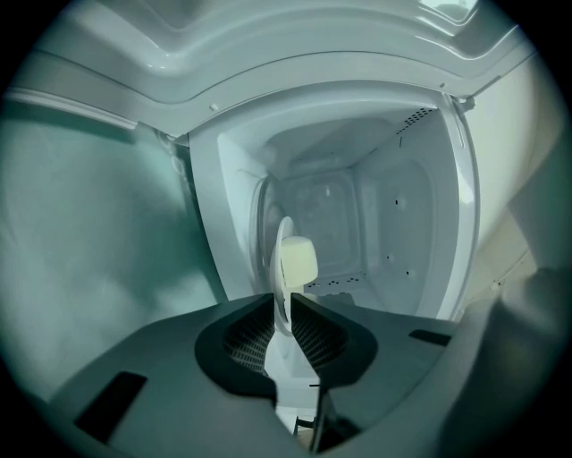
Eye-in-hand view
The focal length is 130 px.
Is the spot at x=200, y=199 nearer the camera than the spot at x=349, y=160 is? Return a boolean. True
I'd like to know which is nearer the camera: the spot at x=222, y=157 or the spot at x=320, y=171. spot at x=222, y=157
From the spot at x=320, y=171, how far is the spot at x=349, y=160? Use m. Digits only. 0.070
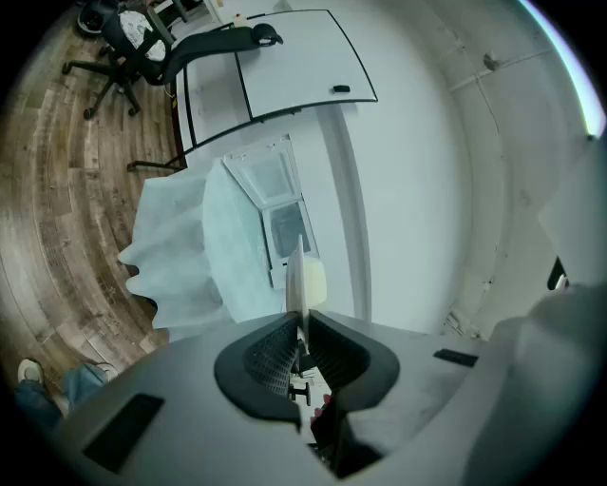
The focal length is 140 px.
Is the spot at x=334, y=210 nearer the camera than the spot at x=369, y=285 is? Return a boolean. True
I'd like to know which is nearer the camera: the spot at x=320, y=134 or the spot at x=405, y=220. spot at x=320, y=134
From the spot at x=240, y=138, how far is the spot at x=369, y=285? Use m. Digits only. 1.881
